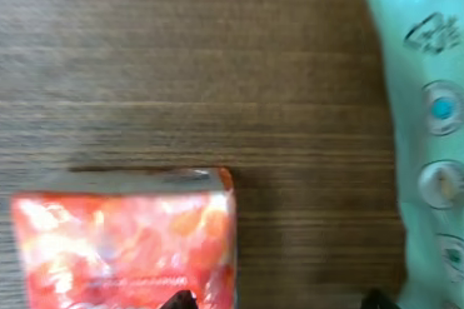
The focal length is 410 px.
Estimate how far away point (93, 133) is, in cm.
11.8
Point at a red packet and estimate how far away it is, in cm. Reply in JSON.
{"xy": [124, 234], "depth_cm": 9.9}
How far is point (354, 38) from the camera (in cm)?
11.7
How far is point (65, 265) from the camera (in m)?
0.100
